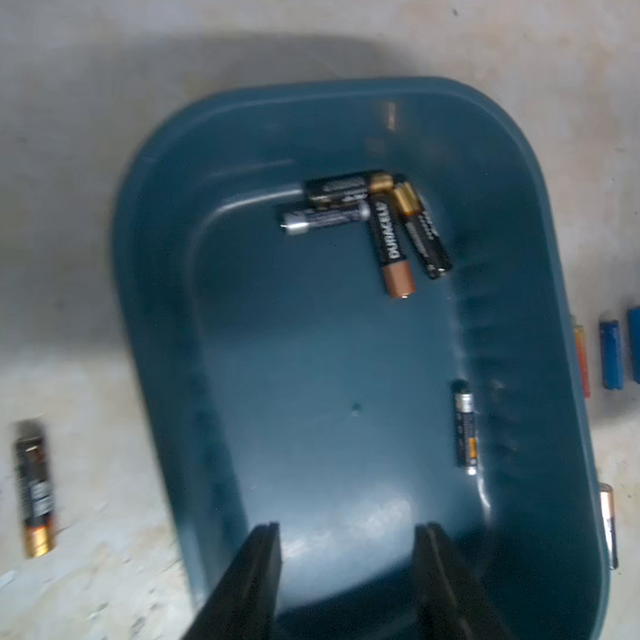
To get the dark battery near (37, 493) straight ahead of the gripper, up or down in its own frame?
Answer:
down
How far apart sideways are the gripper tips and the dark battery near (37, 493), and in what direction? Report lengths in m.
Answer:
0.124 left
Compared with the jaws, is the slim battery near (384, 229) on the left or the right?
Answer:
right
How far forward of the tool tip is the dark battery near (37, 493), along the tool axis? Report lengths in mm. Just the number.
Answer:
45
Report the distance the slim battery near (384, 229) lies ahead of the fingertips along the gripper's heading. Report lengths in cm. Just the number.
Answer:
13.3
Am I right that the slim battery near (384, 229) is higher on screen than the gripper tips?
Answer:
yes
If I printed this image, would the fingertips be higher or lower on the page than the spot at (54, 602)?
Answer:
higher
